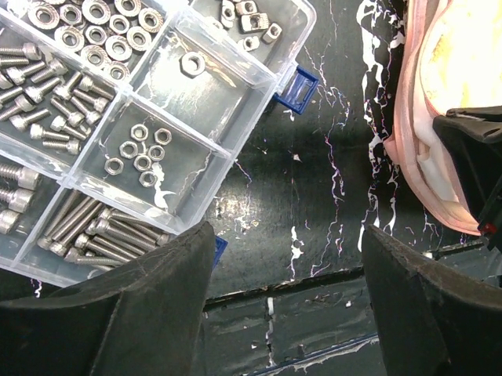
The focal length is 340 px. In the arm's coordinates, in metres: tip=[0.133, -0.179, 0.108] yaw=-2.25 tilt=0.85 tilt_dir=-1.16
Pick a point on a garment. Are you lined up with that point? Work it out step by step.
Garment: at (477, 62)
Where the gripper would land if lowered vertically: (225, 199)
Gap right in the image ≈ 0.185 m
Gap up in the image ≈ 0.099 m
Image right, in the arm's axes = (cos(yaw), sin(yaw)) = (cos(-2.25), sin(-2.25)) = (-0.628, -0.778)
Image up, in the arm's axes = (-sin(yaw), cos(yaw)) = (0.778, -0.628)
Move = gap right × image right + gap up × image up = 0.185 × (-0.628, -0.778) + 0.099 × (0.778, -0.628) = (-0.039, -0.206) m
New position = tip + move = (0.133, -0.179) + (-0.039, -0.206) = (0.094, -0.385) m
Length of the move = √((-0.039)² + (-0.206)²) = 0.210 m
Lined up (within 0.02 m)? 0.210 ≥ 0.02, so no
